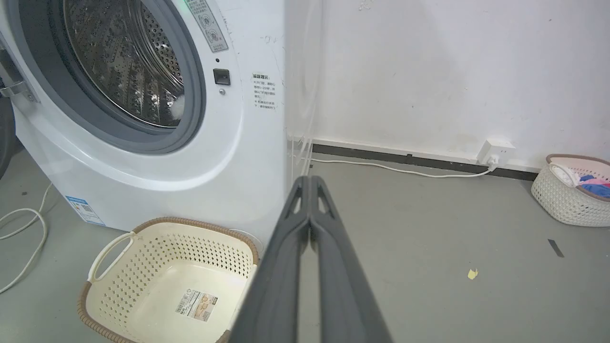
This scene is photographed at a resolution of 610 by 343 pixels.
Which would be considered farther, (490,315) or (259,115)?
(490,315)

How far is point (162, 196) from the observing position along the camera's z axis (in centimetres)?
49.9

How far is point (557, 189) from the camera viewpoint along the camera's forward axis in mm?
747

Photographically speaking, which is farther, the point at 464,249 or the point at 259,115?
the point at 464,249

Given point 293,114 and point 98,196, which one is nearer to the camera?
point 293,114

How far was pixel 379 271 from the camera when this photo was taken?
61.6 cm

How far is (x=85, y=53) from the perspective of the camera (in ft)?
1.52

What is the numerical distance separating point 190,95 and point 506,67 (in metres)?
0.90

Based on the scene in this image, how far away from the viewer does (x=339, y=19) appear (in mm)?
694

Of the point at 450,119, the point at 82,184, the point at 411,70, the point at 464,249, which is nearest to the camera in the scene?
the point at 82,184

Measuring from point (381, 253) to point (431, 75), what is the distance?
1.912 feet

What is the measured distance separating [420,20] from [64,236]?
121.1cm

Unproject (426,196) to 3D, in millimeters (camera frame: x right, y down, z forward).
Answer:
(445, 103, 832)

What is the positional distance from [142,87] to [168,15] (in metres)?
0.34

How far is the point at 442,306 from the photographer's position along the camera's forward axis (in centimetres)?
55.1

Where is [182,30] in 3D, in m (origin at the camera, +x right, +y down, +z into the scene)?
(-0.159, -0.182, 0.304)

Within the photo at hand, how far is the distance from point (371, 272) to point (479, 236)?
38.4cm

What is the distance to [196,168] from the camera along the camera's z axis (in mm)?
456

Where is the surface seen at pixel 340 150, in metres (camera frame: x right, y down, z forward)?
(0.157, -0.073, 0.965)

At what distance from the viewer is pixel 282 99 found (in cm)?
31.9

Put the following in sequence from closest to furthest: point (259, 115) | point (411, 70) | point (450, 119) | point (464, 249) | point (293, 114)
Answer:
1. point (259, 115)
2. point (293, 114)
3. point (464, 249)
4. point (411, 70)
5. point (450, 119)

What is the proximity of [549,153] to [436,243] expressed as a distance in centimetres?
62.1

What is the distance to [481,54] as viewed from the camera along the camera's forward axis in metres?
0.69
